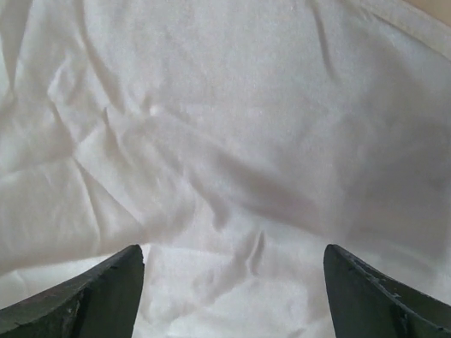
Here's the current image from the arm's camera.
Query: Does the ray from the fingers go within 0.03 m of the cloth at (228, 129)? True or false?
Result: true
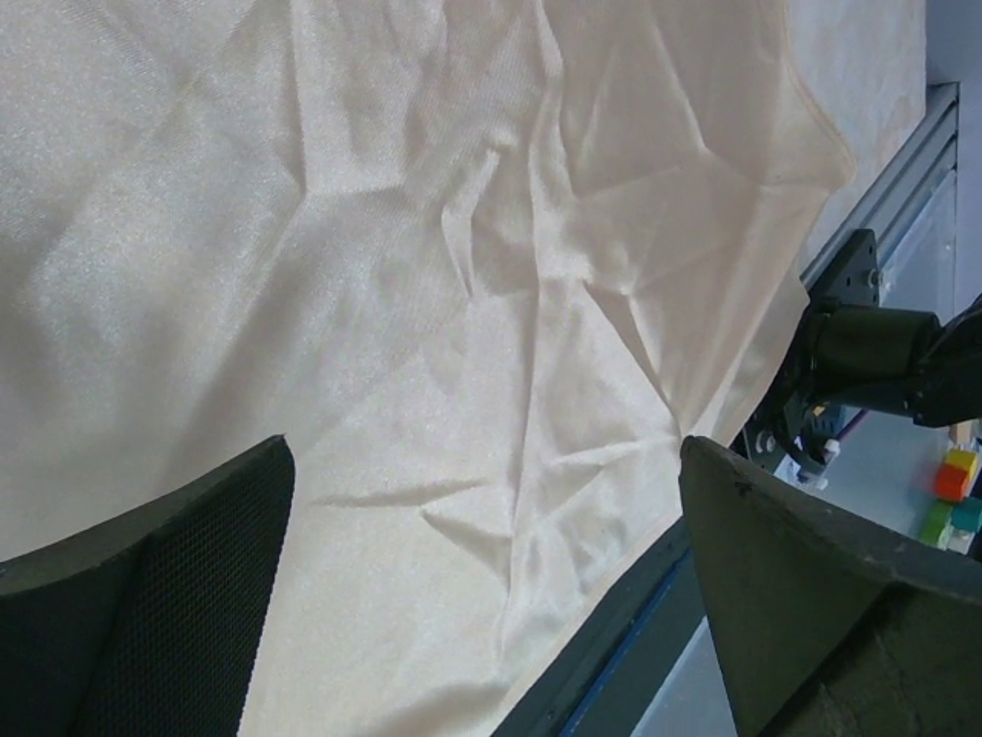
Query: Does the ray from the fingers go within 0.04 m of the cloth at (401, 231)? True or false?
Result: true
